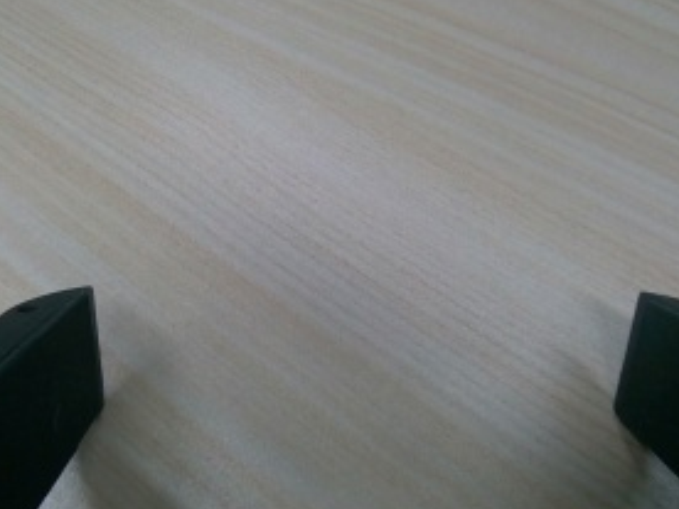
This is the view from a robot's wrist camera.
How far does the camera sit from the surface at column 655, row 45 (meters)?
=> ~0.145 meters.
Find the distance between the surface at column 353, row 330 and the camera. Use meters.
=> ~0.103 meters.
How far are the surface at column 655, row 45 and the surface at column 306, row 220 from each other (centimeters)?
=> ~10.6 centimeters.
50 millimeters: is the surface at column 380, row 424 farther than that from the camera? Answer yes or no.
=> Yes.
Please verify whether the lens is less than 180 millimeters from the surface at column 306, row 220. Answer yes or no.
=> Yes.
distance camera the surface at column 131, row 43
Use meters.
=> ~0.137 meters.
